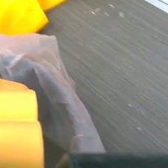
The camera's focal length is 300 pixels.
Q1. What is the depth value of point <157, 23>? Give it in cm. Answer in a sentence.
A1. Along the camera's viewing axis, point <157, 23> is 62.8 cm out.

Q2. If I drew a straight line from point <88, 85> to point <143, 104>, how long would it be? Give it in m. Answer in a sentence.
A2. Point <88, 85> and point <143, 104> sit about 0.100 m from each other.

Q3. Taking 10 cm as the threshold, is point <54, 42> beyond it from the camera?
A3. Yes

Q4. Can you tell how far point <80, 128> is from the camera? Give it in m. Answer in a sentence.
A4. Relative to the camera, point <80, 128> sits at a depth of 0.282 m.

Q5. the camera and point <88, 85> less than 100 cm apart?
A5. Yes

